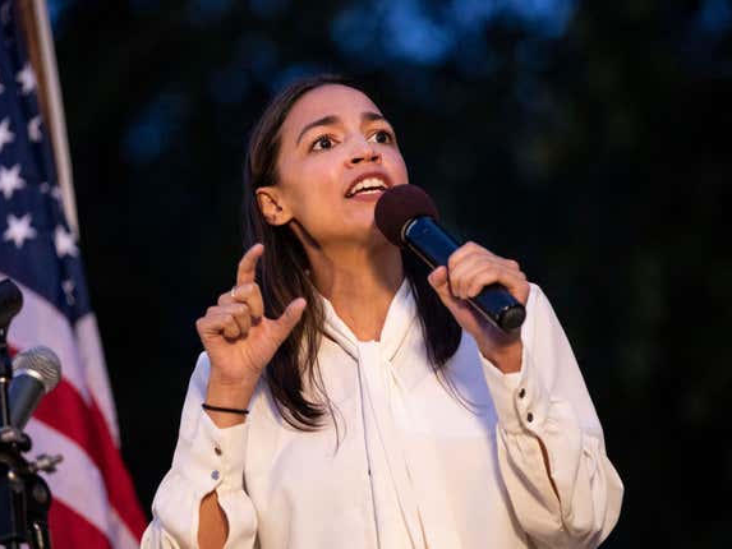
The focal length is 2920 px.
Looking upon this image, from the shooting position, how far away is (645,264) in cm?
1844

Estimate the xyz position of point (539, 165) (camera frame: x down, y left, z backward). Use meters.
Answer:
(-0.74, -1.18, -19.86)

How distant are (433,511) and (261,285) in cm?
153

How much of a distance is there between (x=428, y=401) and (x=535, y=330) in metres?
0.34

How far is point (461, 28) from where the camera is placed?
23.1 metres

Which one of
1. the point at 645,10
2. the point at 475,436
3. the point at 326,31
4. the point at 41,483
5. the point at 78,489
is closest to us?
the point at 41,483

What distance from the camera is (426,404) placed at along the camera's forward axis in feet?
24.7

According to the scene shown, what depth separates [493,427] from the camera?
7.39 m

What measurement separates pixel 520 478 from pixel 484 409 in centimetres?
64

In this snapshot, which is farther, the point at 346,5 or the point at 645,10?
the point at 346,5

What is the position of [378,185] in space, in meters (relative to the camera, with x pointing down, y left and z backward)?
(-0.24, -0.03, -7.82)

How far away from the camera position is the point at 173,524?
7129 millimetres

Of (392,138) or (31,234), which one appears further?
(31,234)

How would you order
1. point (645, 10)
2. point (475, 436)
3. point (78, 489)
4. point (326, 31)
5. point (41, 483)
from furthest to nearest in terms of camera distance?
point (326, 31)
point (645, 10)
point (78, 489)
point (475, 436)
point (41, 483)

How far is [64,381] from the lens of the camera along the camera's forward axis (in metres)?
9.59

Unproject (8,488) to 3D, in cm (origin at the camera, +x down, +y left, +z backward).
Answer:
(44, 74, -604)

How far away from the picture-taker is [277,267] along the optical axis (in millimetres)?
8477

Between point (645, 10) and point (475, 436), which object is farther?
point (645, 10)

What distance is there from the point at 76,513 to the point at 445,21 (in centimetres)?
1435

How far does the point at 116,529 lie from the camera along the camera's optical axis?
956 centimetres

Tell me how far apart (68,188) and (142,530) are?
1497 millimetres

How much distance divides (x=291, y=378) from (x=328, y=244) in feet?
1.71

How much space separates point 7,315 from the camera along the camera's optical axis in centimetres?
622
